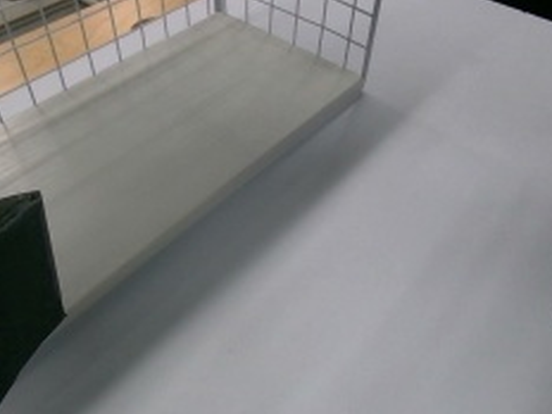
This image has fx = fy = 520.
i need the depth for pixel (151, 291)
Use cm. Format: JSON
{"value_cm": 27.9}
Please estimate how far pixel (396, 334) lies from pixel (246, 86). Use cm. Format: JSON
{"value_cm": 21.2}
Find the depth of pixel (201, 91). Use cm. Format: JSON
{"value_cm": 38.0}
Could you estimate how far pixel (360, 151) is from the camera? Use cm. Format: JSON
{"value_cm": 36.6}
Of pixel (331, 105) and pixel (396, 334), which is a longer way from the camera? Format: JSON
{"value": "pixel (331, 105)"}
Q: distance between pixel (201, 91) and pixel (172, 253)? Use cm. Format: JSON
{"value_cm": 13.9}
